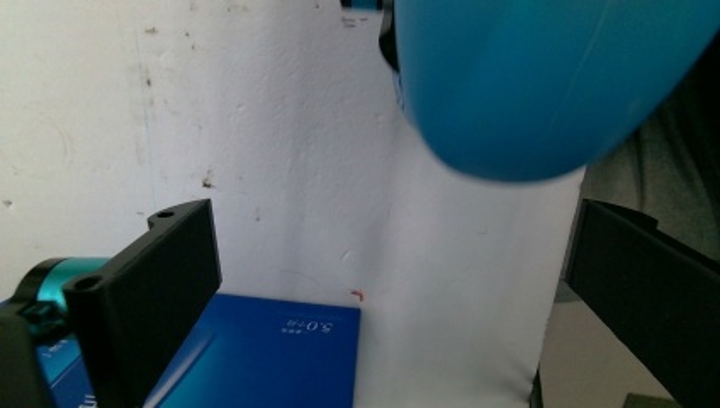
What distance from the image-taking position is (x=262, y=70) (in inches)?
9.35

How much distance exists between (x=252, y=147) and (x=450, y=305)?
0.185m

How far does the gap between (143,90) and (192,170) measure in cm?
6.0

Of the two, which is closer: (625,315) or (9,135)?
(625,315)

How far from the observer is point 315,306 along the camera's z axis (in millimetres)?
276

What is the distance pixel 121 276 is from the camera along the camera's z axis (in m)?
0.062

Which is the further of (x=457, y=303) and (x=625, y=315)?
(x=457, y=303)

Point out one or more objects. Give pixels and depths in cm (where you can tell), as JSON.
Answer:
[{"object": "blue box", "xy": [264, 349], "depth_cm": 23.0}, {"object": "blue bottle", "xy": [545, 87]}]

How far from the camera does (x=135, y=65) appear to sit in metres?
0.240

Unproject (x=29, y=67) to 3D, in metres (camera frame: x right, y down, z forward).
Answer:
(-0.221, -0.091, 0.244)

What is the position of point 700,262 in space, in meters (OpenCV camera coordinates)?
(0.060, 0.010, 0.065)

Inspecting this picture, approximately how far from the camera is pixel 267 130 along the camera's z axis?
248mm

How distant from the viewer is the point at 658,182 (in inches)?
12.91

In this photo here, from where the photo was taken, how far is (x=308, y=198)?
260 millimetres

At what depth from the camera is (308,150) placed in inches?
9.87

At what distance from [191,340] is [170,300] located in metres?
0.181

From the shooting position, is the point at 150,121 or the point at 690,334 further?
the point at 150,121

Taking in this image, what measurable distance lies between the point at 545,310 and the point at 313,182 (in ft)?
0.650
